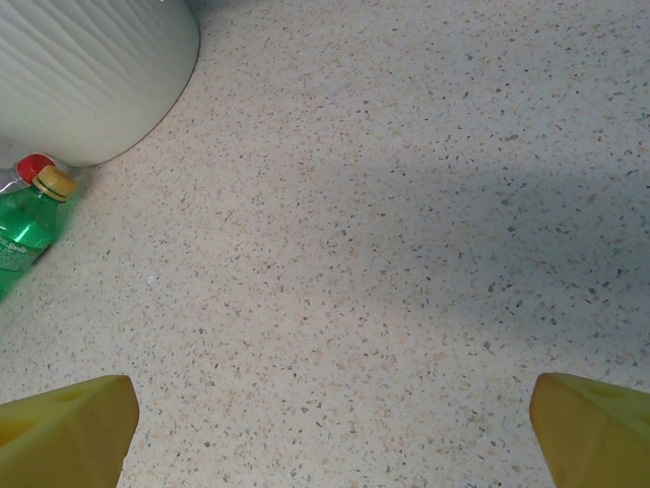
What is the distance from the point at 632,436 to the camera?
0.064m

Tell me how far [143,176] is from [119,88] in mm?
77

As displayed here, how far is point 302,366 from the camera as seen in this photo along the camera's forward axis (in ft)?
0.803

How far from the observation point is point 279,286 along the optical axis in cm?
27.1

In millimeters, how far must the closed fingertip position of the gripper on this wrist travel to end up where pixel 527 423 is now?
146

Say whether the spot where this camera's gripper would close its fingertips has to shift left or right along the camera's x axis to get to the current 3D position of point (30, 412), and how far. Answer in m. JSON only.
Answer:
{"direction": "left", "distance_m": 0.055}

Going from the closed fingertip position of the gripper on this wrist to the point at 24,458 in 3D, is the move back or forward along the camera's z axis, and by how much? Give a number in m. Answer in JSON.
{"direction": "back", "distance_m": 0.032}

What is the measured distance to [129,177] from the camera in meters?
0.376

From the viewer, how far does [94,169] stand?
1.323 ft

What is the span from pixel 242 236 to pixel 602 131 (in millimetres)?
240

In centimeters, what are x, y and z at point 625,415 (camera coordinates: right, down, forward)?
(5.2, 2.9, 6.9)

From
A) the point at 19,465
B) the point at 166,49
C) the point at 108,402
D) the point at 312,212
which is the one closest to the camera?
the point at 19,465

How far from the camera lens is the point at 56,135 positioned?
1.175ft

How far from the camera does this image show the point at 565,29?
0.842 feet

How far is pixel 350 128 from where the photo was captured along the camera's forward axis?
295mm

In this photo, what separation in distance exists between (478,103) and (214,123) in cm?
22.3

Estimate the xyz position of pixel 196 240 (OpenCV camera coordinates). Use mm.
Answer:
(-103, -6, 315)

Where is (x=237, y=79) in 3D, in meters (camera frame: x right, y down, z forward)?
(-0.082, -0.155, 0.366)

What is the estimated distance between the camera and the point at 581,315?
0.650 feet

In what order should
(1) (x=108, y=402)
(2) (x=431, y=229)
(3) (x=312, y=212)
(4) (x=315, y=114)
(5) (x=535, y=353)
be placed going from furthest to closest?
(4) (x=315, y=114), (3) (x=312, y=212), (2) (x=431, y=229), (5) (x=535, y=353), (1) (x=108, y=402)

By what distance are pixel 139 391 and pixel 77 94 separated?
0.246 metres

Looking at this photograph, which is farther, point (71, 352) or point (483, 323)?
point (71, 352)

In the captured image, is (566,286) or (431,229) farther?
(431,229)

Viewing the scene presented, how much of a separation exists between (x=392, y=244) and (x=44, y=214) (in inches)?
12.74

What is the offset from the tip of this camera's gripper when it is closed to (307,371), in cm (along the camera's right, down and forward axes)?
(-1.3, 4.1, 15.0)

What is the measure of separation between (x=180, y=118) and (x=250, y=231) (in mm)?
160

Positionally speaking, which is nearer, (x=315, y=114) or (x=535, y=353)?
(x=535, y=353)
